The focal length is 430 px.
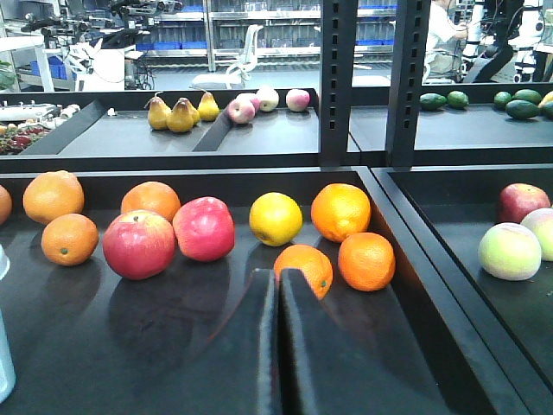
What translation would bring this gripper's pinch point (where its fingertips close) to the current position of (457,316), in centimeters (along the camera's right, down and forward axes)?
(17.3, 8.9, 30.1)

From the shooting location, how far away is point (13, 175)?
79.3 centimetres

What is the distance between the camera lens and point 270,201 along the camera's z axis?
0.651 metres

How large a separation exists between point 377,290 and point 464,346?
178 millimetres

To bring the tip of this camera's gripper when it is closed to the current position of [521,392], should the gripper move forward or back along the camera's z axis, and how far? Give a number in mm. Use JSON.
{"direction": "forward", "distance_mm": 216}

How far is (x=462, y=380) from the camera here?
377 millimetres

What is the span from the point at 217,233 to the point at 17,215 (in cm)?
44.0

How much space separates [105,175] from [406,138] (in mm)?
554

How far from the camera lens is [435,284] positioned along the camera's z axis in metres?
0.469

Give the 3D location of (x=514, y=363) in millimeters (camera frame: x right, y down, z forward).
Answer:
(196, 142, 363)

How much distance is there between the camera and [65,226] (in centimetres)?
61.7

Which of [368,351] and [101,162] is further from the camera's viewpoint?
[101,162]

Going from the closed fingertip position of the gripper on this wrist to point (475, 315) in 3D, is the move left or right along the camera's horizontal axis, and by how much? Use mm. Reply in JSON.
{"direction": "right", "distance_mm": 190}

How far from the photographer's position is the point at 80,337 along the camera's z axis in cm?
49.5

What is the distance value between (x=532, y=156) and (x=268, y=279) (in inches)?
37.18

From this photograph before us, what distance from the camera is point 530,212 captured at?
0.689 metres

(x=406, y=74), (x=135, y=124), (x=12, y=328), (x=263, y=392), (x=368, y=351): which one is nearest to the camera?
(x=263, y=392)

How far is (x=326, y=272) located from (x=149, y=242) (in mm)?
234

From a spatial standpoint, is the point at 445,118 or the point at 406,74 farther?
the point at 445,118

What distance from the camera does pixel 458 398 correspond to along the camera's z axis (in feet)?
1.261

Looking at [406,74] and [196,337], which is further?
[406,74]

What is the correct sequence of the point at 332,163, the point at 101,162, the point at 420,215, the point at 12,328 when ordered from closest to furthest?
the point at 12,328 < the point at 420,215 < the point at 332,163 < the point at 101,162

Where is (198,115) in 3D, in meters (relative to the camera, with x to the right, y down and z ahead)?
(-0.251, -0.243, 1.333)

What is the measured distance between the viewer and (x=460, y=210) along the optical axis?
78.7 centimetres

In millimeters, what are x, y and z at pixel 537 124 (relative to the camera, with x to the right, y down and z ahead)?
(787, -213, 1331)

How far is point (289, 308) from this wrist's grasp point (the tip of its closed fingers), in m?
0.026

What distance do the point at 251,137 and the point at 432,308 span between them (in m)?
0.868
